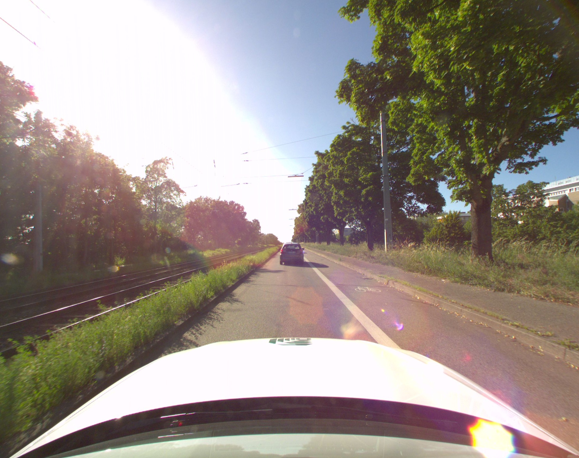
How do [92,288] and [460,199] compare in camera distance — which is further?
[92,288]

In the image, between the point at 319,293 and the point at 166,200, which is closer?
the point at 319,293

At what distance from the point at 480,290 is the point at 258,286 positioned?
6.43 m

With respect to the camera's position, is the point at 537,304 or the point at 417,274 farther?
the point at 417,274

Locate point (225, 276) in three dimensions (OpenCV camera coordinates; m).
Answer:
(-2.32, 1.70, 9.23)

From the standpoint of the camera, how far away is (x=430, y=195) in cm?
1862

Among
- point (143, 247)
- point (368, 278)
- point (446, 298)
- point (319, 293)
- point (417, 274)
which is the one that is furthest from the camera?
point (143, 247)

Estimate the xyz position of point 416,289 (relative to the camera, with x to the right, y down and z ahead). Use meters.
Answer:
(3.64, 1.73, 7.39)

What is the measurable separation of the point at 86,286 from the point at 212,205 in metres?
55.4

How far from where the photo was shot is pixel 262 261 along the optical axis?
733 inches

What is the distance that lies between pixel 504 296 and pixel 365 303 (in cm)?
316

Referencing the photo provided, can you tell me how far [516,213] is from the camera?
46.6 m

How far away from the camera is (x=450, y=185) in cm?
903

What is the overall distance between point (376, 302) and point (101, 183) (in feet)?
80.3

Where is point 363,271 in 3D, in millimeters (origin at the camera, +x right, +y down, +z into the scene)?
(3616, 2058, 12539)

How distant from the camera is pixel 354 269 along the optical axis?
1420 centimetres

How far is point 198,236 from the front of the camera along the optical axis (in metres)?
75.4

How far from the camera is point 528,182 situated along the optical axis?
40.9 meters

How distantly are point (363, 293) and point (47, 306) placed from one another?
895cm

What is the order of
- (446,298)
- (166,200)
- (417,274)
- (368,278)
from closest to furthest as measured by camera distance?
(446,298) → (417,274) → (368,278) → (166,200)

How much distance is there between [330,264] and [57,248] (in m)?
29.1

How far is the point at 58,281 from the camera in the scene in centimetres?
1071

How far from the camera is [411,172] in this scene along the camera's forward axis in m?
11.8
